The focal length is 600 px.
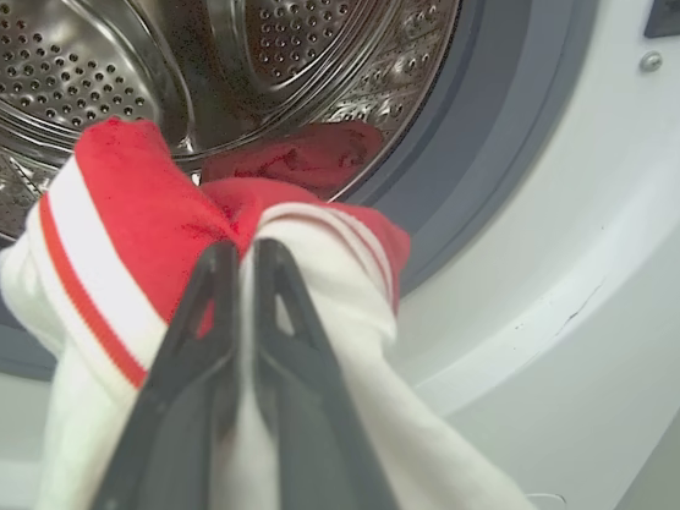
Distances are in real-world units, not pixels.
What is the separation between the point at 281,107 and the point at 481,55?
1.338ft

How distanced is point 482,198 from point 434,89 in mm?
69

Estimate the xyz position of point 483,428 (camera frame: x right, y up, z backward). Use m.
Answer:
(0.085, -0.105, -0.390)

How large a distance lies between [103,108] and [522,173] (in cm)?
47.4

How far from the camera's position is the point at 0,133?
1.847 feet

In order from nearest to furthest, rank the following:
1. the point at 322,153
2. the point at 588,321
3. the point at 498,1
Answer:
the point at 498,1 < the point at 588,321 < the point at 322,153

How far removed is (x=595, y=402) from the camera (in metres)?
0.410

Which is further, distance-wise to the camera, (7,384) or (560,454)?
(560,454)

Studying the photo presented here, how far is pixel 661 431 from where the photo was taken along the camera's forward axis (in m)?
0.466

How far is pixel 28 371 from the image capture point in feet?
0.943

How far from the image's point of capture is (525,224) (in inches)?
12.48

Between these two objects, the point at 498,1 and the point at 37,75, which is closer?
the point at 498,1

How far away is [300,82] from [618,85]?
1.404 feet

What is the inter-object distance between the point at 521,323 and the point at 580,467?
0.581 ft

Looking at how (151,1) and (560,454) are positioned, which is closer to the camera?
(560,454)

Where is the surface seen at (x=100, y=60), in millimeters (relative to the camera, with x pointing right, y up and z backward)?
(-240, 196, -578)

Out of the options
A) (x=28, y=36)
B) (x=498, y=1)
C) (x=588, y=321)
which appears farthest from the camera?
(x=28, y=36)

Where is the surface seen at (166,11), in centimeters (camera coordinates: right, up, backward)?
(-16.7, 23.7, -56.3)

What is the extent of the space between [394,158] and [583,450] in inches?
10.01

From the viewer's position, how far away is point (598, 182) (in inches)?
12.28

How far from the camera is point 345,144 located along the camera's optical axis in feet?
1.455

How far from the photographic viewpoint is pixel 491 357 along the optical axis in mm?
362

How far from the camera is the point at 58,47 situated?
0.557 meters
